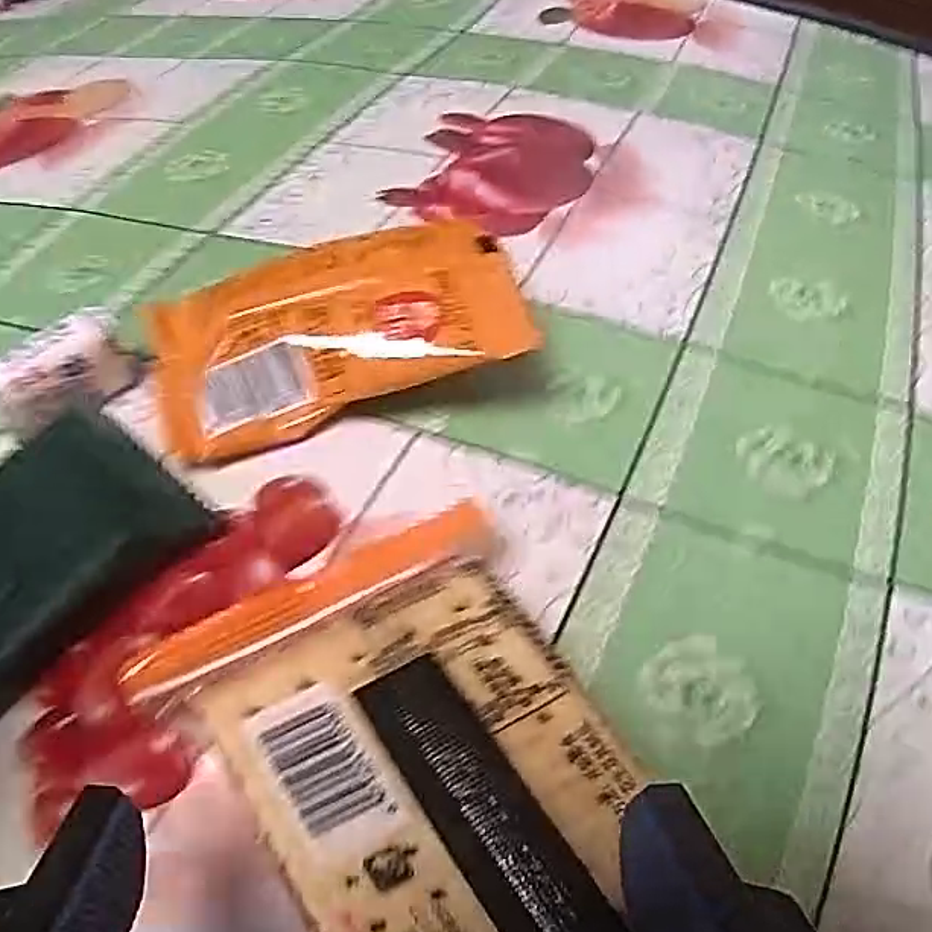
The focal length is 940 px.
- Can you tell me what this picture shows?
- A gripper's dark jaws are at a tan packet with a barcode, above a fruit-patterned checked cloth where other small packets are lying.
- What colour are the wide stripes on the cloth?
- Light green
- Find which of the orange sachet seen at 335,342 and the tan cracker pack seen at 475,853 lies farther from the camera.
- the orange sachet
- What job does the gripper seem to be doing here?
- It seems to be picking up or putting down a packet.
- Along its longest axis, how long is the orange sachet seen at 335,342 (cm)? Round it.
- 9 centimeters
